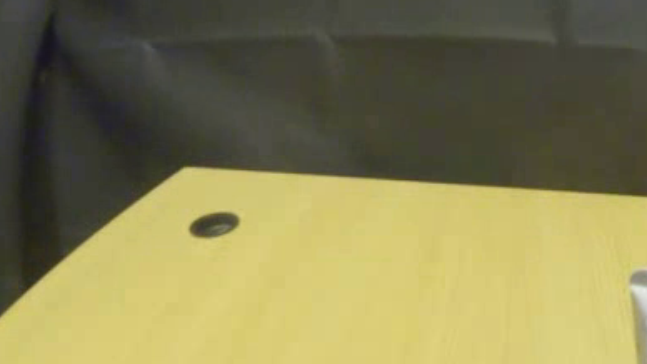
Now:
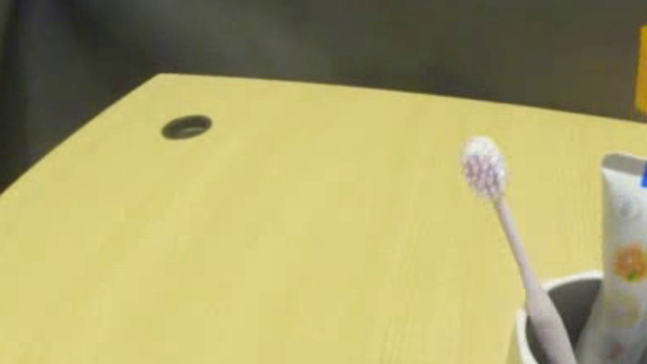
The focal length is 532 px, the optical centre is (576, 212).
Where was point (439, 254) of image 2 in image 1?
[473, 350]
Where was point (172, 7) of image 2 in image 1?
[192, 97]
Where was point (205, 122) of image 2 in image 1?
[233, 219]
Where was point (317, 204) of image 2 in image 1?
[348, 301]
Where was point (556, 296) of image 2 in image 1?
out of view
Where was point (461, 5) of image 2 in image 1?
[479, 87]
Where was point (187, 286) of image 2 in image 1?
out of view
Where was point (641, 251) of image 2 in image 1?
out of view
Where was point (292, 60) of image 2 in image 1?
[316, 149]
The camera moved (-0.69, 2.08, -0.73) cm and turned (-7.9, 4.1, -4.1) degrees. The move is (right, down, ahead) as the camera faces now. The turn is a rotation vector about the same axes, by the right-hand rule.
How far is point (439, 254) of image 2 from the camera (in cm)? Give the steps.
Match in image 1: (473, 350)
Lens distortion: too large to triangulate
Depth ~ 39.4 cm
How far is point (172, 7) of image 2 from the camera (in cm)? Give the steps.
Match in image 1: (192, 97)
Lens distortion: too large to triangulate
Depth ~ 59.2 cm
